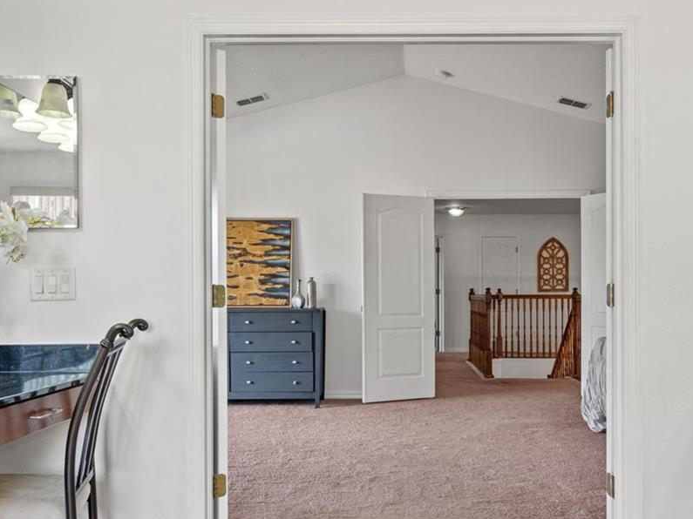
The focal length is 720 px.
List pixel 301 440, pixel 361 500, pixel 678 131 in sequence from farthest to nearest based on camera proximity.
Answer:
pixel 301 440 > pixel 361 500 > pixel 678 131

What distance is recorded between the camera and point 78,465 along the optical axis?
2.50 meters

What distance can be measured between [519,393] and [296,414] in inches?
98.7

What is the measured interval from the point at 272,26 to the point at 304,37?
122mm

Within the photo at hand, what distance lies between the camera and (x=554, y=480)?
4.04m

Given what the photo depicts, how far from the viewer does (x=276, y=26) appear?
270 cm

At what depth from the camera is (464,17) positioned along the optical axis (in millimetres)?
2643

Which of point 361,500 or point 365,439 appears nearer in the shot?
point 361,500

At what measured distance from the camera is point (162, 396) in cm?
268

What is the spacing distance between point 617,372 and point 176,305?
65.8 inches

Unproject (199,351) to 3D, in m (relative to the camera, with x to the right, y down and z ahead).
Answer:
(-0.54, 0.34, 2.68)

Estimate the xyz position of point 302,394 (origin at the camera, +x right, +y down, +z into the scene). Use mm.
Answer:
(-399, 1286, 6788)

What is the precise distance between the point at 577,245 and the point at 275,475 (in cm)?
871

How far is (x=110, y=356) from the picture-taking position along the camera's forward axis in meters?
2.34

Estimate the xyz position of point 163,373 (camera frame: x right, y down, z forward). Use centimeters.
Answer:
(-67, 42, 268)

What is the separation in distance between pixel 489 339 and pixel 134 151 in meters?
6.99

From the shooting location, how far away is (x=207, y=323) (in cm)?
271

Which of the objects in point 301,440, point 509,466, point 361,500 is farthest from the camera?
point 301,440

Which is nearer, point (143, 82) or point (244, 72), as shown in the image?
point (143, 82)

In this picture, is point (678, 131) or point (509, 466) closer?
point (678, 131)

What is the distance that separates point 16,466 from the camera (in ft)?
8.92

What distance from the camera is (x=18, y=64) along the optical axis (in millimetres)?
2780

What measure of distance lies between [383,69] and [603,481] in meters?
4.55
